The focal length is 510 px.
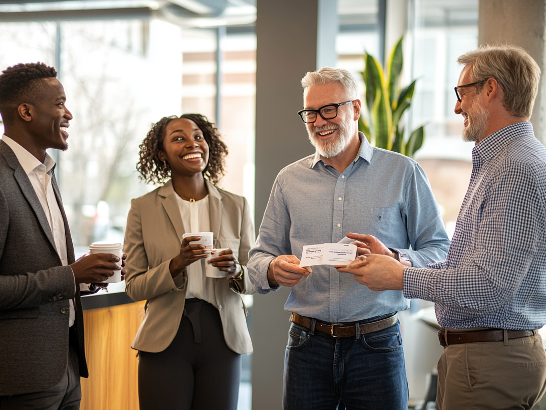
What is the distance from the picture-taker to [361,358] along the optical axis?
184 cm

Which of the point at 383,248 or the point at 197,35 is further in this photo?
the point at 197,35

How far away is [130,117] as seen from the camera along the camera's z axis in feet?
27.5

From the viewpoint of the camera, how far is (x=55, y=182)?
75.1 inches

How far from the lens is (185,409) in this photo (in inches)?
84.2

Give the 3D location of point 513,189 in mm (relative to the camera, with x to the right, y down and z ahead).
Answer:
(656, -42, 1429)

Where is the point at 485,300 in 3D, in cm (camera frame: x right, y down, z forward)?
(57, 26, 140)

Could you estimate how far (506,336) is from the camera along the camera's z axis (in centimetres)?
151

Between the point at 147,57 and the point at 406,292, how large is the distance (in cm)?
763

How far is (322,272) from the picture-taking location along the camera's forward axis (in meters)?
1.95

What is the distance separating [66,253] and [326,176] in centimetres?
104

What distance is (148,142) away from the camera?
8.69 ft

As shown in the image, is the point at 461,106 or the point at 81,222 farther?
the point at 81,222

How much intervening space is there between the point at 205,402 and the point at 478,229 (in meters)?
1.35

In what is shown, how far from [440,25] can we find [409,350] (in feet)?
11.5

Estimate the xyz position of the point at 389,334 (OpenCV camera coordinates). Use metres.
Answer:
(0.42, 0.47, 1.88)

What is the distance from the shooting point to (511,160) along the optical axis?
1478mm

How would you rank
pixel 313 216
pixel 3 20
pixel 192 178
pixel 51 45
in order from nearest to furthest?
1. pixel 313 216
2. pixel 192 178
3. pixel 3 20
4. pixel 51 45

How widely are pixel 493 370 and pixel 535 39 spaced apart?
9.35 feet

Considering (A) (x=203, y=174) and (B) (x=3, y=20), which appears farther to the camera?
(B) (x=3, y=20)

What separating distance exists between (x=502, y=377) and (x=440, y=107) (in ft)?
14.7

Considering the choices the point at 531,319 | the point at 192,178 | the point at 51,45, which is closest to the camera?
the point at 531,319

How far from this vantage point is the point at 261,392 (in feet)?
10.2
